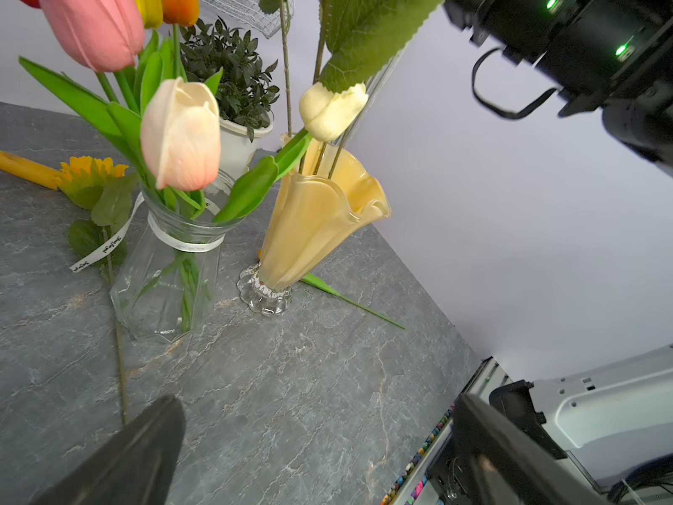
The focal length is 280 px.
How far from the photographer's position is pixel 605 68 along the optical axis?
21.3 cm

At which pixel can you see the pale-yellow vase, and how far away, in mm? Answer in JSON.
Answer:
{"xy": [312, 228], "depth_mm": 318}

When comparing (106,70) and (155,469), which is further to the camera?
(106,70)

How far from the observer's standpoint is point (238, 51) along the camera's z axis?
436 millimetres

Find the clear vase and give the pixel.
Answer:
(167, 280)

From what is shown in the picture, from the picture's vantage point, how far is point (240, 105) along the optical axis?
1.486ft

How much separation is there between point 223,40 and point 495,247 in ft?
2.239

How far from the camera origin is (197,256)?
25.7cm

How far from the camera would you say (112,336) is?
28.9cm

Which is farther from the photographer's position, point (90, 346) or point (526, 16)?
point (90, 346)

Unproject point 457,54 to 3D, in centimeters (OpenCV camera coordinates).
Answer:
(29.4, -46.0, 72.3)

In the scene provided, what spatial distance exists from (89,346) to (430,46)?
92.2 cm

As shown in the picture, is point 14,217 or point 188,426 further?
point 14,217

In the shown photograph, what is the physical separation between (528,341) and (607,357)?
0.124 m

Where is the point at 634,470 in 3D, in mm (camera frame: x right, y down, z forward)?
(560, 385, 590)

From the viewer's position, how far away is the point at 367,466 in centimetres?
36.6

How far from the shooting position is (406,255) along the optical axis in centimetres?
84.3

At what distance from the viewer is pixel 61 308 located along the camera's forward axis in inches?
10.90

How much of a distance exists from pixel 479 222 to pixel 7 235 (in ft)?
2.738
